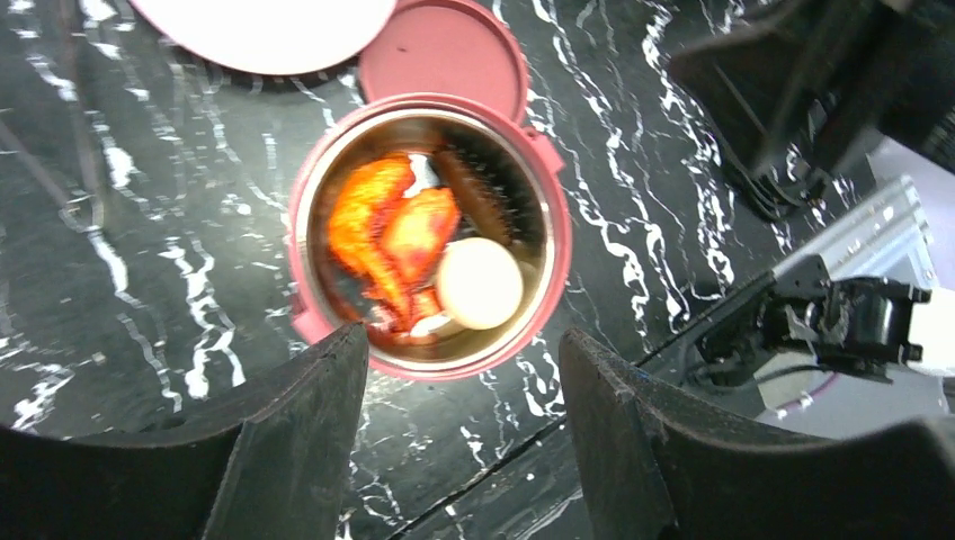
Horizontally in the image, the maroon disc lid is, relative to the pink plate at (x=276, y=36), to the right.
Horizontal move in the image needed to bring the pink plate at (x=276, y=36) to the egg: right.
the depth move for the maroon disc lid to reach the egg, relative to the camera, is closer
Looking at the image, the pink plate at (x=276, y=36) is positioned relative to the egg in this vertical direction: up.
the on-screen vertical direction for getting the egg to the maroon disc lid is up
